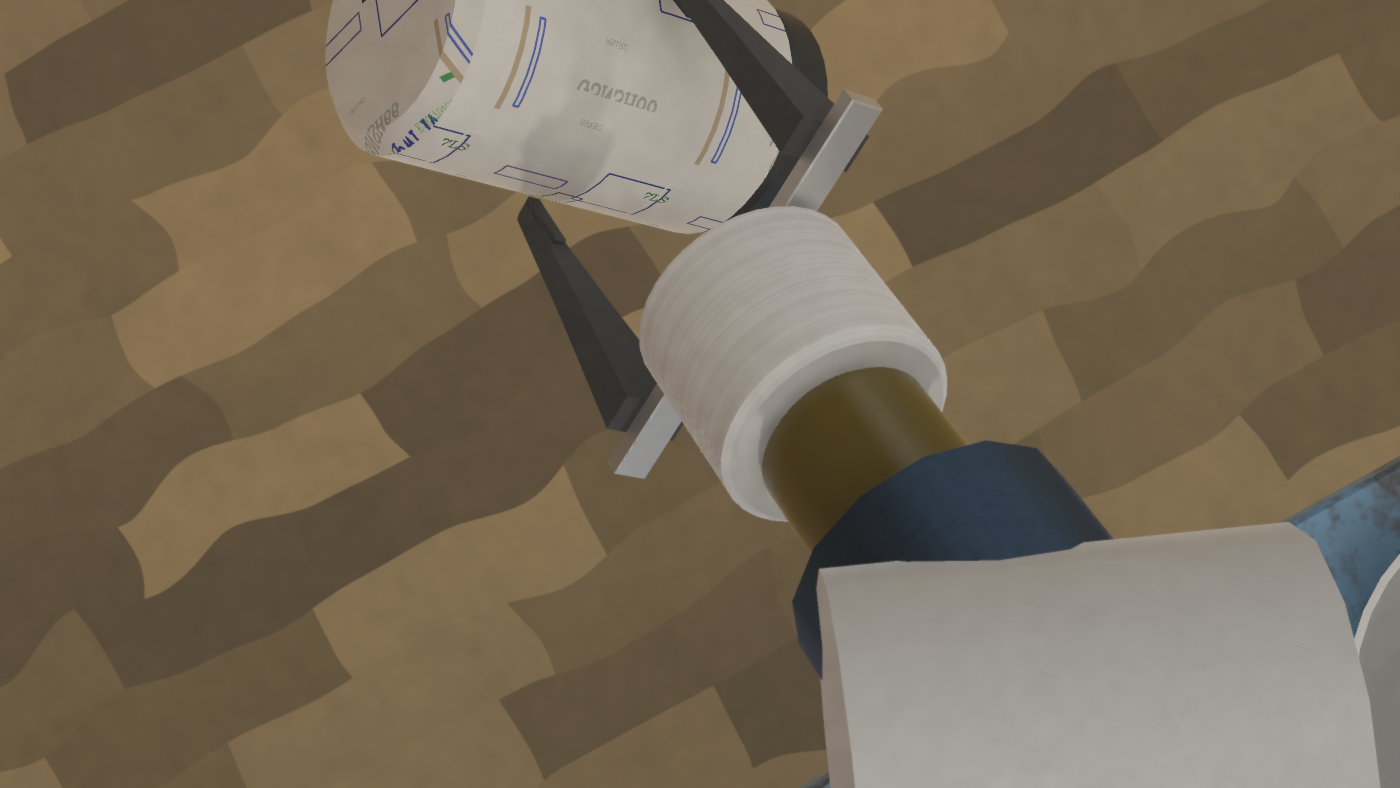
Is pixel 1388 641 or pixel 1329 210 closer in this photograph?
pixel 1388 641

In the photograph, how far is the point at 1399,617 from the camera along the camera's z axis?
88.8 centimetres

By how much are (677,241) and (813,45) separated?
814mm

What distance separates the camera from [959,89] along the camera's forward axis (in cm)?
159.6

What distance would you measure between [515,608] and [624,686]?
0.086 meters

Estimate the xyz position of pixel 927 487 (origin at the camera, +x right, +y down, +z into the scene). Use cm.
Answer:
(5.3, 2.2, 57.0)

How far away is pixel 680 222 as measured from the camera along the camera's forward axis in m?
0.768

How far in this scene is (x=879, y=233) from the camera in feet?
5.205

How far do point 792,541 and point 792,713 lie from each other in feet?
0.360

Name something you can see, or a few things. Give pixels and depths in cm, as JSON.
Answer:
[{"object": "jar", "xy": [566, 101], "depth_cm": 70.5}]

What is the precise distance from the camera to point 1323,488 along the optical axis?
5.153ft

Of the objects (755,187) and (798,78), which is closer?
(798,78)

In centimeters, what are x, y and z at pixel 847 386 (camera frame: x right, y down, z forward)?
(3.7, -0.2, 61.5)

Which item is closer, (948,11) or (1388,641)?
(1388,641)

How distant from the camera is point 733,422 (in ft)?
2.035

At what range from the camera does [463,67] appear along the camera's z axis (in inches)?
26.89

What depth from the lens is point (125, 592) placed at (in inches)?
61.42

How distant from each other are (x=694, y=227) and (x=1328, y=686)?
31.4 centimetres
